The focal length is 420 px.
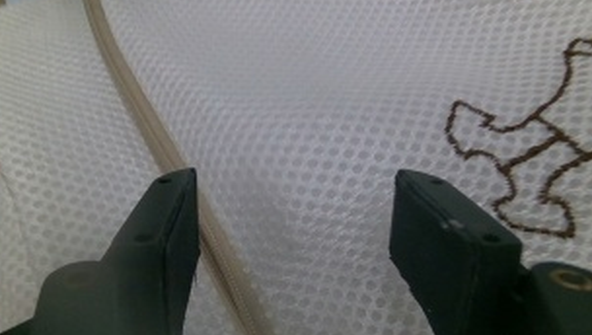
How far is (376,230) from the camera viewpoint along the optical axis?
0.114 m

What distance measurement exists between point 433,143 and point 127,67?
0.123 meters

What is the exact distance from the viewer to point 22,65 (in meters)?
0.177

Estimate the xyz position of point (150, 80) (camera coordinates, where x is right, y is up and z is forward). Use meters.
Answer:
(-0.059, 0.035, 0.167)

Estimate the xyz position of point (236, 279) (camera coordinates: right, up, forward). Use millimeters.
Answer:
(-16, -30, 113)

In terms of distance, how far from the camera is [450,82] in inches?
5.96

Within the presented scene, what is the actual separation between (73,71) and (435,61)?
0.147 m

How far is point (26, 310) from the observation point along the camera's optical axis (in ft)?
0.368

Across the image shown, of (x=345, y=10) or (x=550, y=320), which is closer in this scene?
(x=550, y=320)

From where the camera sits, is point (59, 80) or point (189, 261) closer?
point (189, 261)

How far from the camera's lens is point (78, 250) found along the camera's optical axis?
11.9cm

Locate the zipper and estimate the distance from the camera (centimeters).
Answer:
[139,108], 16.1 centimeters

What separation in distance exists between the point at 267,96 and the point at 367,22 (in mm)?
51

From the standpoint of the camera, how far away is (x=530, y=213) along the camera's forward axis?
4.68 inches

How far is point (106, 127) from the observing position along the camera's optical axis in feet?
0.516

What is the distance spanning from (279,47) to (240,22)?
2.3 cm

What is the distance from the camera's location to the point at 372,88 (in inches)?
6.09

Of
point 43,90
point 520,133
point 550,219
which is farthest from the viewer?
point 43,90
